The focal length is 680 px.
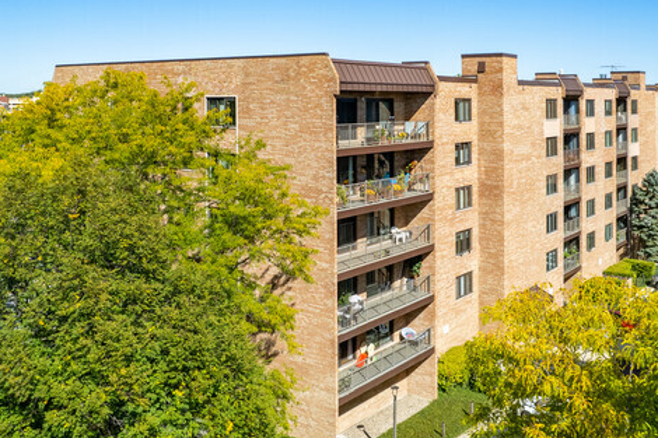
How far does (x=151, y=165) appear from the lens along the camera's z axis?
26.0 meters

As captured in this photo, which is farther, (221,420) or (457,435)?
(457,435)

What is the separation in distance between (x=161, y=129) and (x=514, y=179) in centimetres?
1913

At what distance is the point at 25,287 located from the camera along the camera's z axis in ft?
61.4

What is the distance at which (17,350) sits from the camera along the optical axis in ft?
55.0

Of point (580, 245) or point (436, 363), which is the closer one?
point (436, 363)

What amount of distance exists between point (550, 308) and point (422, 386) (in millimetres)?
17437

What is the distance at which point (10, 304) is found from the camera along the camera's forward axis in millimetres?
19015

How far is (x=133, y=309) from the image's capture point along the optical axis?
59.6 ft

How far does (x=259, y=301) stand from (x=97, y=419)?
11148mm

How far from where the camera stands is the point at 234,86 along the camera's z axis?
1133 inches

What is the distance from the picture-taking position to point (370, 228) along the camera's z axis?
30955mm

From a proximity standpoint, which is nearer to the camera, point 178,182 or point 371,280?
point 178,182

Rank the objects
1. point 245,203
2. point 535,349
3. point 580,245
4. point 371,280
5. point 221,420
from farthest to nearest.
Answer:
point 580,245 → point 371,280 → point 245,203 → point 221,420 → point 535,349

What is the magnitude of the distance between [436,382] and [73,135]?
767 inches

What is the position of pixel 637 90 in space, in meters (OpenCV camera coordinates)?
(25.58, -10.68, 55.53)

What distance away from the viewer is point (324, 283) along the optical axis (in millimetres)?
26823

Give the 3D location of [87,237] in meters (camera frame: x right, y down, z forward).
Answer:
(-6.46, 0.49, 18.79)

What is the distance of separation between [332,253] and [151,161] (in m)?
7.62

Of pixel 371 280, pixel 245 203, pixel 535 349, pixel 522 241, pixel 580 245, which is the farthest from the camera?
pixel 580 245

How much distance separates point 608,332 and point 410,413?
58.7 feet

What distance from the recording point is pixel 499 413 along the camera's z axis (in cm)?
1677

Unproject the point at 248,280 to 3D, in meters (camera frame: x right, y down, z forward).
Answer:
(-3.00, 2.31, 25.83)
